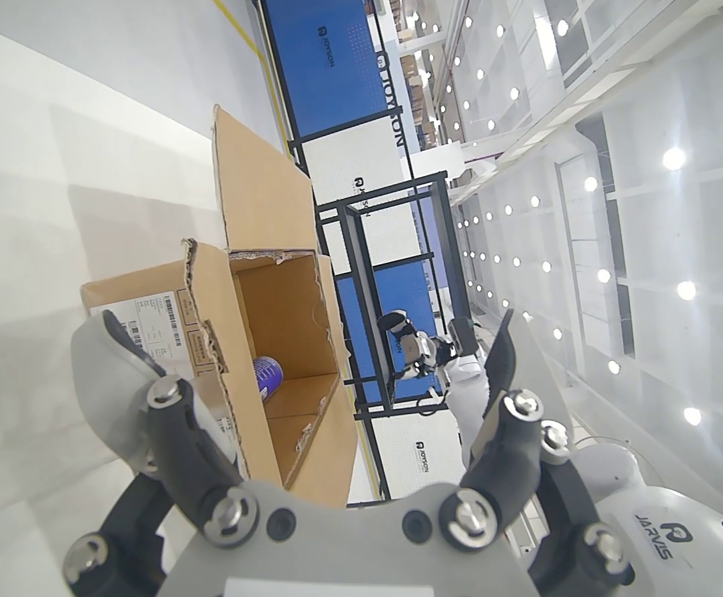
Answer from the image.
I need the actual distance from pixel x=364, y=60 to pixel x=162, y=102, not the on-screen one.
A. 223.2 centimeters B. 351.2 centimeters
A
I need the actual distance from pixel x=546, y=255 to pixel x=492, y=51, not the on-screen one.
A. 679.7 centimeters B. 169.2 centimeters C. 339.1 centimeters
C
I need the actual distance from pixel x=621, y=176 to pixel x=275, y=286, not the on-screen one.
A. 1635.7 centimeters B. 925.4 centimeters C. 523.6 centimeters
C
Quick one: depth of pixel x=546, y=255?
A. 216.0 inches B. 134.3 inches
A
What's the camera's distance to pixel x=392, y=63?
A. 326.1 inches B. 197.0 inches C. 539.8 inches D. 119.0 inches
D
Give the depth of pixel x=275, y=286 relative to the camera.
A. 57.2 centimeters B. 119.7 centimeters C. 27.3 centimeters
A
